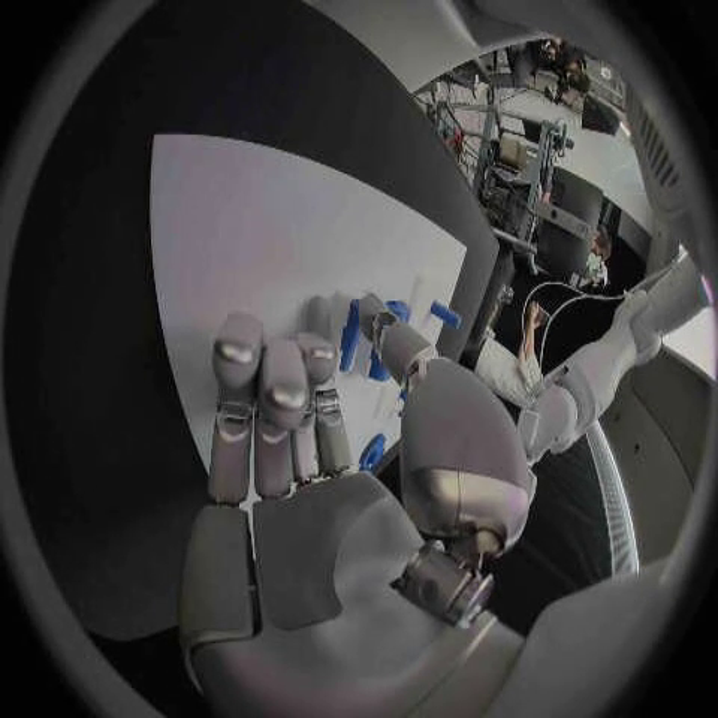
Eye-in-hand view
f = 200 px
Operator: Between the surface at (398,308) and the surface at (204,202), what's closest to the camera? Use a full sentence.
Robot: Between the surface at (204,202) and the surface at (398,308), the nearer to the camera turns out to be the surface at (204,202).
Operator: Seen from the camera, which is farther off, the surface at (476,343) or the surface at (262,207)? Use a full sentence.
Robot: Between the surface at (476,343) and the surface at (262,207), the object deeper in the scene is the surface at (476,343).
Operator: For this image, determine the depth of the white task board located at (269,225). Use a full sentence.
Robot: The range from the camera to the white task board located at (269,225) is 0.086 m.
